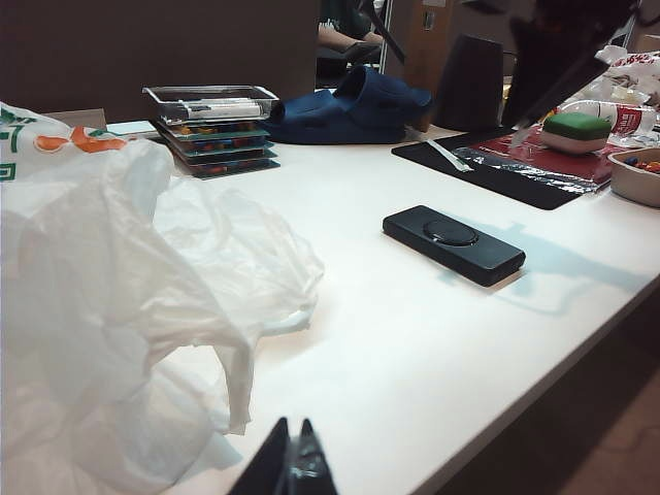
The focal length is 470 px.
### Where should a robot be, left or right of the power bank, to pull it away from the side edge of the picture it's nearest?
Left

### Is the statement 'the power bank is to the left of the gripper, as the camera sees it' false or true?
False

